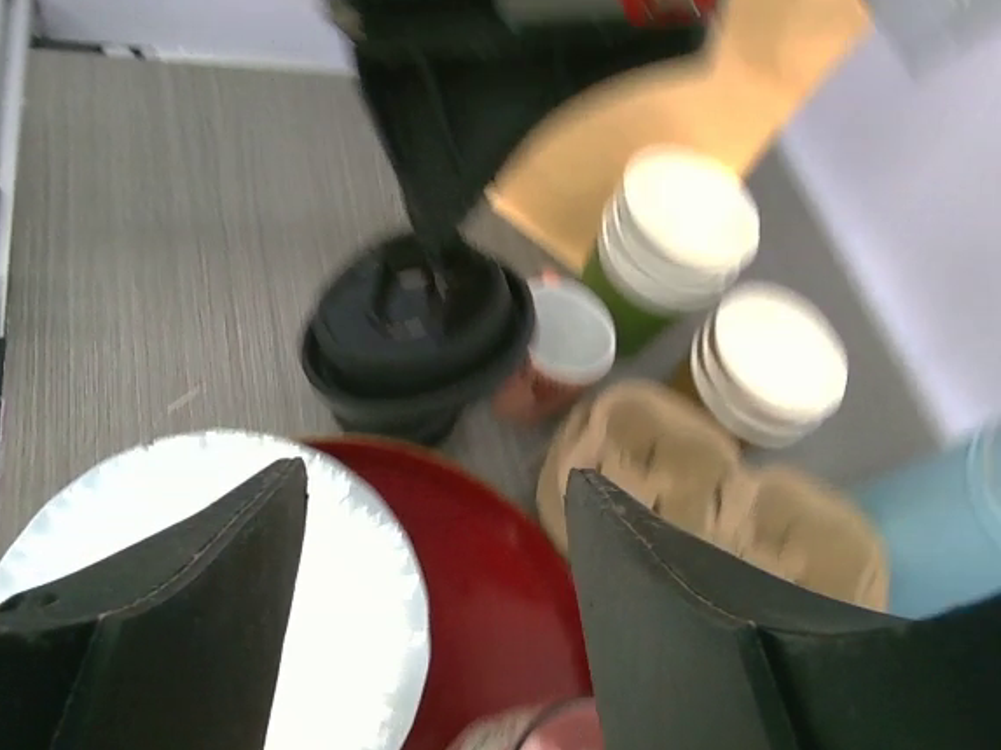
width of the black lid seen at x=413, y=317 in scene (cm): 7.1
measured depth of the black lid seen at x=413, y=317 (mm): 243
